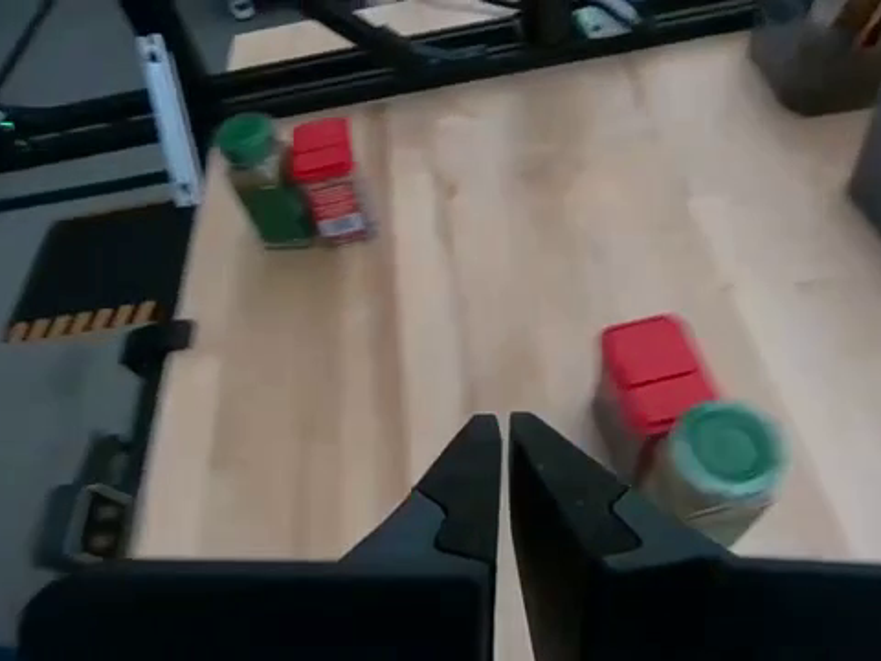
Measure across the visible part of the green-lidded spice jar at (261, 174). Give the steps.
Real size ≈ 11.0 cm
Opposite edges: (239, 114), (289, 246)
Apparent size = √((289 - 239)² + (246 - 114)²) = 141 px
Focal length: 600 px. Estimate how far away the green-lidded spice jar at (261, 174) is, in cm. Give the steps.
Depth = focal length · real size / apparent size = 600 · 11.0 / 141 = 46.8 cm
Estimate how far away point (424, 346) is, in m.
0.43
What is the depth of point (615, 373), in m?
0.31
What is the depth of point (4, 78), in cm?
236.7
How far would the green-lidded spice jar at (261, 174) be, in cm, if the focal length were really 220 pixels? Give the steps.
Depth = focal length · real size / apparent size = 220 · 11.0 / 141 = 17.2 cm
